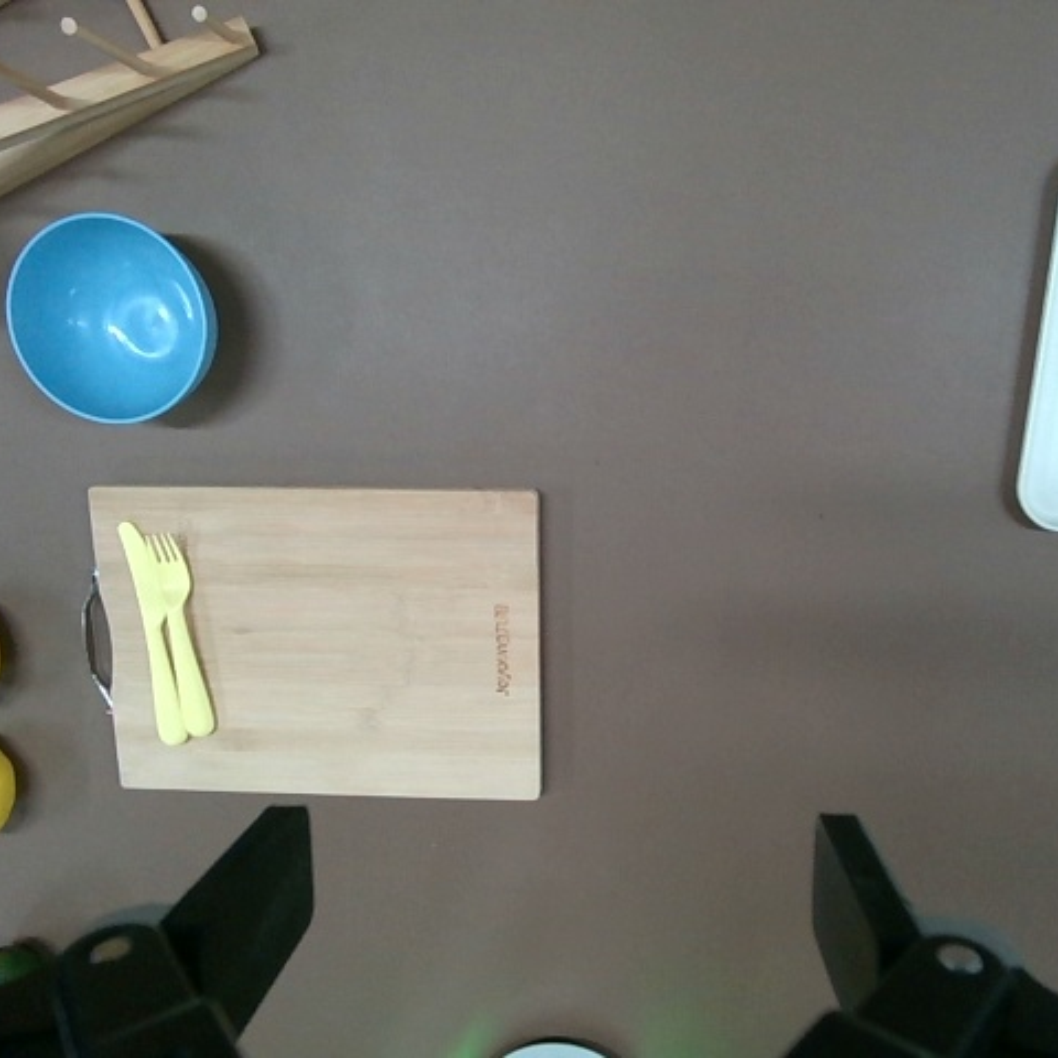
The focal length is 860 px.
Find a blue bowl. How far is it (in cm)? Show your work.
Location: (113, 329)
Edge pixels: (39, 387), (176, 250)
Apparent size = sqrt((176 - 39)^2 + (387 - 250)^2) = 194 px
Physical size ≈ 13.0 cm
Distance from the camera = focal length * physical size / apparent size = 860 * 13.0 / 194 = 57.6 cm
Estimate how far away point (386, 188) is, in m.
0.59
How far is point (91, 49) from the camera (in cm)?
57.6
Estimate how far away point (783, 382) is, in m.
0.60
